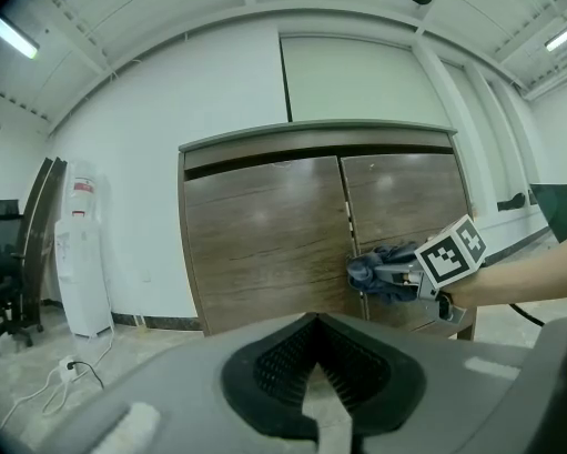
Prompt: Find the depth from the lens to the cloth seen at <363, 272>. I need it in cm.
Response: 30.5

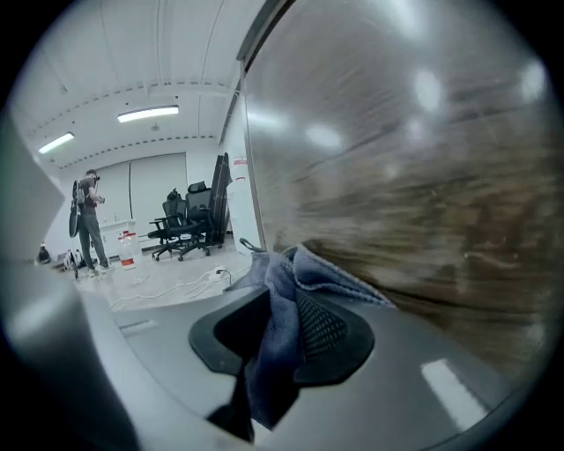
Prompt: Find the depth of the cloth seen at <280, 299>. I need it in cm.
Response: 9.9

